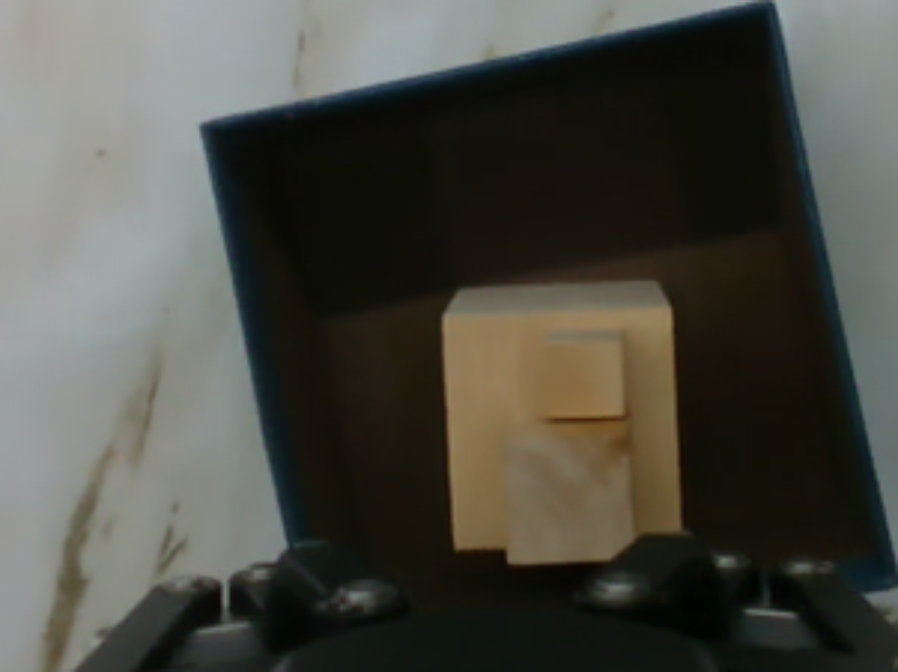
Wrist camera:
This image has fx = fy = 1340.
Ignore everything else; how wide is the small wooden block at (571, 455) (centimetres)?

Approximately 2.9 centimetres.

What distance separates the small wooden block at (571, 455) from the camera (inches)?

Approximately 12.5 inches.

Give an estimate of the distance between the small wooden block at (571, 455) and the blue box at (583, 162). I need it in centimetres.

Approximately 10.7 centimetres.

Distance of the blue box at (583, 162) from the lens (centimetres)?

Approximately 39.7 centimetres.

